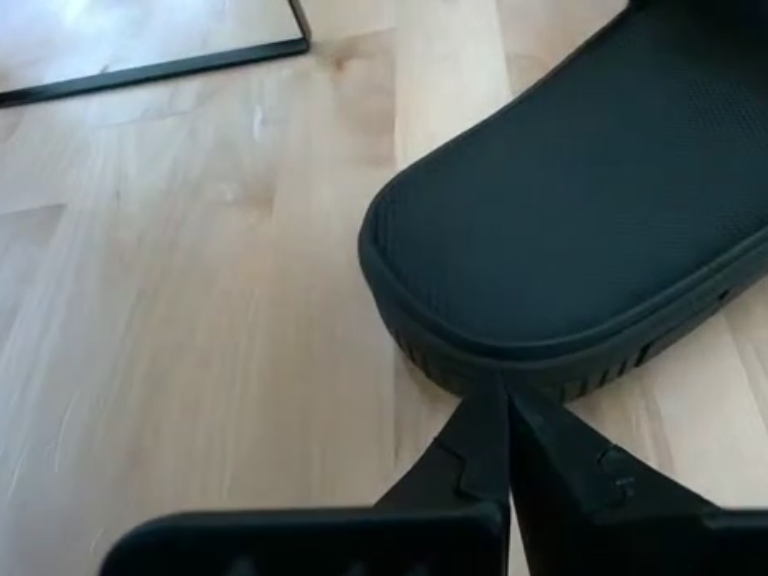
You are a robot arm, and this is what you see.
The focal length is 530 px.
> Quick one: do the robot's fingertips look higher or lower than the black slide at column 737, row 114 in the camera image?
lower
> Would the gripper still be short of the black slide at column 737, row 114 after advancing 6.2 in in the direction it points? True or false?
false
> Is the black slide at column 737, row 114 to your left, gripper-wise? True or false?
false
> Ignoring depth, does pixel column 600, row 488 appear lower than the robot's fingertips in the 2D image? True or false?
true
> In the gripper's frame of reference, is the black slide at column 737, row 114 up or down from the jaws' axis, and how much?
up: 2.1 in
